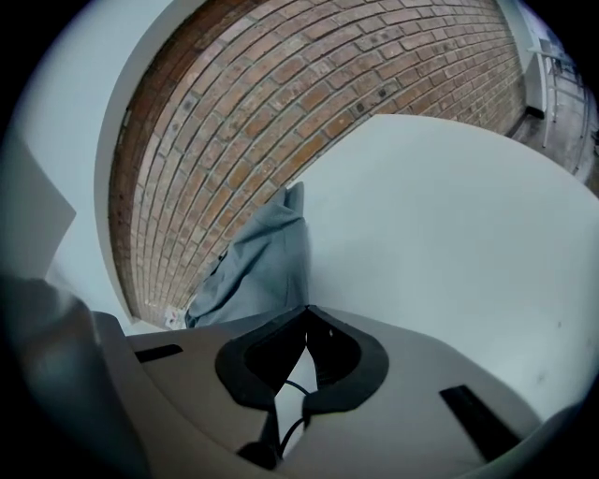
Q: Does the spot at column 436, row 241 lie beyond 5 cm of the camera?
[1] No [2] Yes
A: [2] Yes
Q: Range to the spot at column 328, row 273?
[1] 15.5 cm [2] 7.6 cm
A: [1] 15.5 cm
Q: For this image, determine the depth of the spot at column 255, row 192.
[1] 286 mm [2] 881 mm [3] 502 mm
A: [3] 502 mm
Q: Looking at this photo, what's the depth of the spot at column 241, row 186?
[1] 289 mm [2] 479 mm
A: [2] 479 mm
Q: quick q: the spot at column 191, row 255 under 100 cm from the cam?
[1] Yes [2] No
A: [1] Yes
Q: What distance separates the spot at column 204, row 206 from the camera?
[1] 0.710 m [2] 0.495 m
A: [2] 0.495 m
